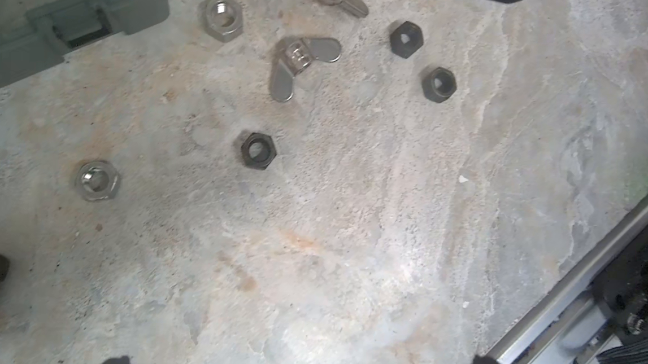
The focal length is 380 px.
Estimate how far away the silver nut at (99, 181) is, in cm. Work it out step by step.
True size ≈ 2.8 cm
Edge pixels: (75, 181), (119, 181)
Size in the image = 119 - 75 = 44 px
Depth = focal length × true size / size in the image = 380 × 2.8 / 44 = 24.2 cm
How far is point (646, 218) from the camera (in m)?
0.303
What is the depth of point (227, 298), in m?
0.238
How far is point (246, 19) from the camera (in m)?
0.263
